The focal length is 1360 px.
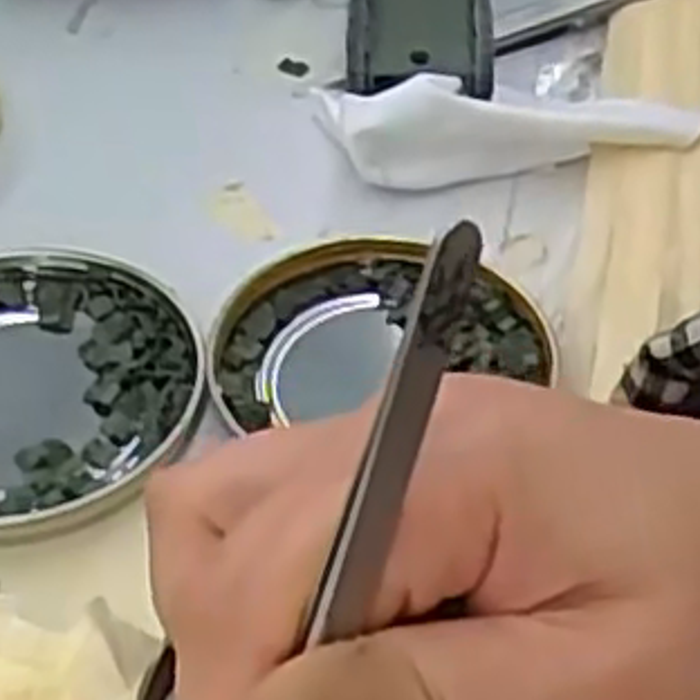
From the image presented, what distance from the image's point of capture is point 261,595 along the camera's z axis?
20.1 cm

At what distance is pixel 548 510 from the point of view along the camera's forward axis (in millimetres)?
206

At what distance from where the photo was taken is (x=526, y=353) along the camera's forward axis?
32.2 centimetres

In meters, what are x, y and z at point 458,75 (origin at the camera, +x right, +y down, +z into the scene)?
(0.031, -0.079, 0.388)

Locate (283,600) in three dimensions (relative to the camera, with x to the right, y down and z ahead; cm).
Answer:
(-0.9, 3.5, 19.8)

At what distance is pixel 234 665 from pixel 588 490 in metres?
0.06

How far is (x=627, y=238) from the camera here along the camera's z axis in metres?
0.35

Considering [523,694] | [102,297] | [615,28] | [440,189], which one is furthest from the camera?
[615,28]

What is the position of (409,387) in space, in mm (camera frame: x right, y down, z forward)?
(8, 5, 190)

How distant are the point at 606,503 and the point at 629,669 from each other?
0.97 inches

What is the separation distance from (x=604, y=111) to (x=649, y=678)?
8.13 inches

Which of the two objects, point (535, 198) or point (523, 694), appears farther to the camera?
point (535, 198)

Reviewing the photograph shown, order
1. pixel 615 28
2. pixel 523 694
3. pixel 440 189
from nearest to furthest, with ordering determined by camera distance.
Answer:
pixel 523 694, pixel 440 189, pixel 615 28

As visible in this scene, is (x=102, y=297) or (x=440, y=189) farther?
(x=440, y=189)

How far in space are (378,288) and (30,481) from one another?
0.10 metres

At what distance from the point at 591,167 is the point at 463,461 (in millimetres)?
186

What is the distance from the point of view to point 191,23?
1.388 ft

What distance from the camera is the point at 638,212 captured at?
359mm

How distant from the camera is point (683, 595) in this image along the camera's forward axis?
0.21 metres

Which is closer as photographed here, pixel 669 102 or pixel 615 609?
pixel 615 609

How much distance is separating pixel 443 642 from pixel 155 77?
10.02 inches

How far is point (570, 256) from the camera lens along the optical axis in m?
0.35

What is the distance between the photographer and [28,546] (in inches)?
11.38
